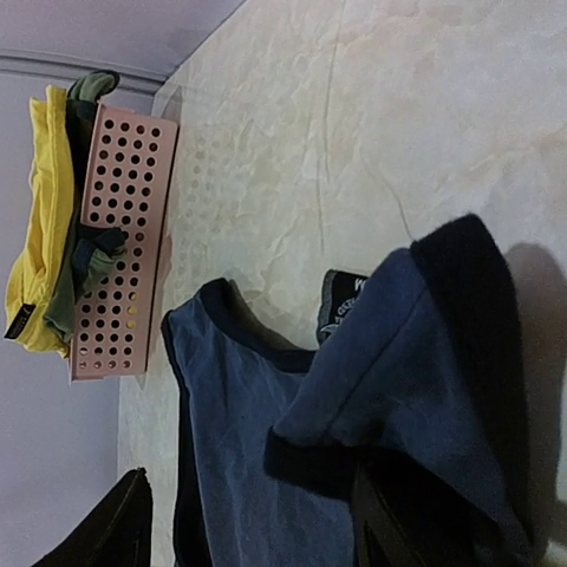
From the gripper's fingertips, is the small black label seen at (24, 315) farther than 60 cm away in a straight line?
No
Is your hand currently to the right of the yellow garment seen at (34, 274)?
Yes
